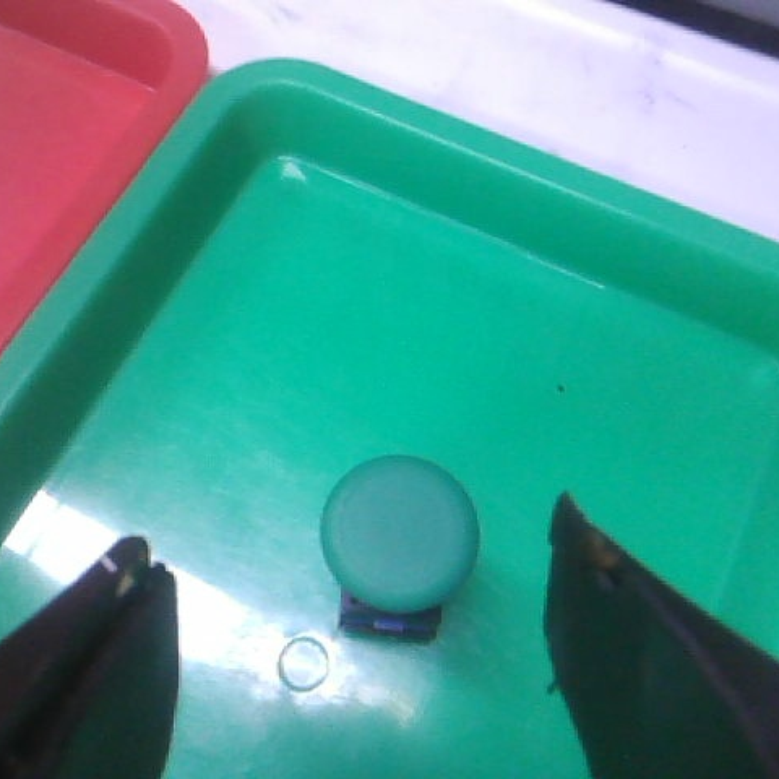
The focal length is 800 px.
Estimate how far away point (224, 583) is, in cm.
25.7
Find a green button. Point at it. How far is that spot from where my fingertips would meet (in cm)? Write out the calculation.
Where the fingertips would meet: at (361, 590), depth ≈ 11.7 cm
Green button: at (398, 526), depth ≈ 18.9 cm
Ahead = object depth - fingertip depth = 18.9 - 11.7 = 7.2 cm
Right of the fingertips ≈ 1.1 cm
Down from the fingertips ≈ 0.5 cm
Total distance = √(ahead² + right² + down²) = √(7.2² + 1.1² + 0.5²) = 7.3 cm
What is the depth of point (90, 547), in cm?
26.2
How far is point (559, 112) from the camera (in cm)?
33.5
